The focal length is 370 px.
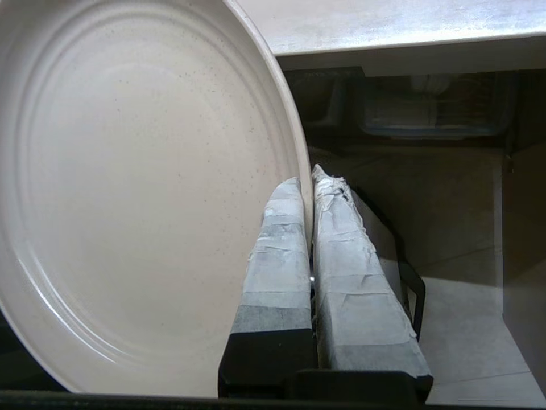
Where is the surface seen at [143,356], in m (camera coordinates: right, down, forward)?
(-0.067, 0.078, 0.188)

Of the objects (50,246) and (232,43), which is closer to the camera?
(232,43)

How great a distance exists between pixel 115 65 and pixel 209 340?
13.6cm

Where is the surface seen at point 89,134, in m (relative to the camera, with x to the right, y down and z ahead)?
(-0.092, -0.035, 0.183)

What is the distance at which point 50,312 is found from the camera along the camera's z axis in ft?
0.651

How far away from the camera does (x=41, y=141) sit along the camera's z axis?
19.3 centimetres

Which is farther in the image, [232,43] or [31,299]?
[31,299]

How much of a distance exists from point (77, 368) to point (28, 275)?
2.28 inches

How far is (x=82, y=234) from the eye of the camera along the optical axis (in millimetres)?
196

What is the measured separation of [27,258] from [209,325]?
11.2cm

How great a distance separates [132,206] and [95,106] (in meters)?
0.052

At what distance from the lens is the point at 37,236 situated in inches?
7.93

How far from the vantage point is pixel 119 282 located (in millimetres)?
192

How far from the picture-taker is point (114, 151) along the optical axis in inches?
7.08

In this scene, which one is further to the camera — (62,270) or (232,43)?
(62,270)

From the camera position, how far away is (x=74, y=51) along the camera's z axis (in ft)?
0.571

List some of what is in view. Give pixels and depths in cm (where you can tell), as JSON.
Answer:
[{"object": "dish", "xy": [129, 188], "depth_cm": 18.0}, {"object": "cabinet", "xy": [412, 165]}]

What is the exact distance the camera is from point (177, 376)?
17.9 cm
